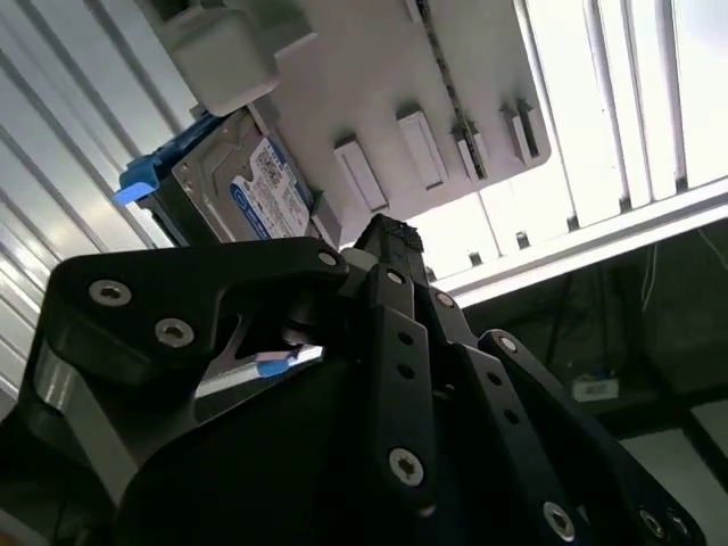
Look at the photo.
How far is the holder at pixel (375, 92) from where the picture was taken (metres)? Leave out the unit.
0.294
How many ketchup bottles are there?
None
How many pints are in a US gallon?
Eight pints
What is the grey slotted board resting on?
A slatted metal surface
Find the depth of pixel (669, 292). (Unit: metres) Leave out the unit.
1.350
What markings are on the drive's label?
The white label has a square black code, printed text and blue areas.
